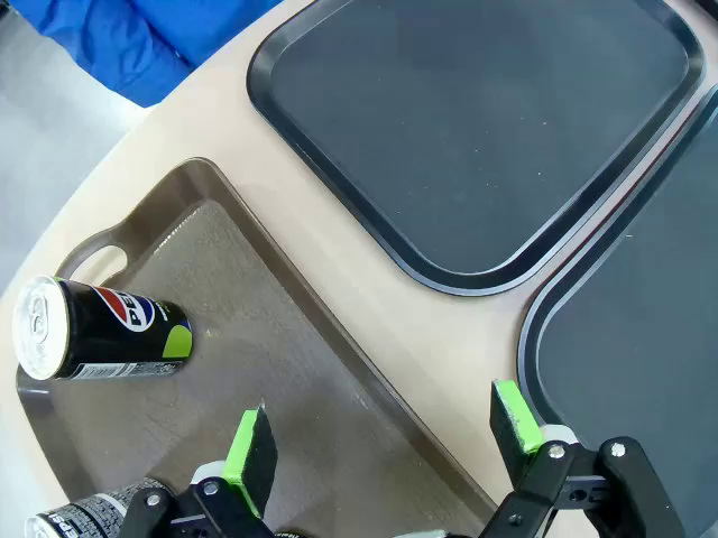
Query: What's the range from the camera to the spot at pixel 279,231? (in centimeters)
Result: 26.4
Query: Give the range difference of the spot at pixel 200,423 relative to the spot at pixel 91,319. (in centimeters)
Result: 8.6
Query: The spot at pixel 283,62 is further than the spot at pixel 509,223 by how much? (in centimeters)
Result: 4.3
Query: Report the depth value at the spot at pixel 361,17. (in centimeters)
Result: 27.7
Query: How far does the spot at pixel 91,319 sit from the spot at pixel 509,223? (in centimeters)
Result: 24.0
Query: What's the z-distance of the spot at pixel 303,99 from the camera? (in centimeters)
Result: 27.4
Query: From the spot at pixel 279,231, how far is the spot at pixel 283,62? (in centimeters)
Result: 13.7
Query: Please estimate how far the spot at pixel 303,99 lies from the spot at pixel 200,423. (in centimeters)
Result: 24.0
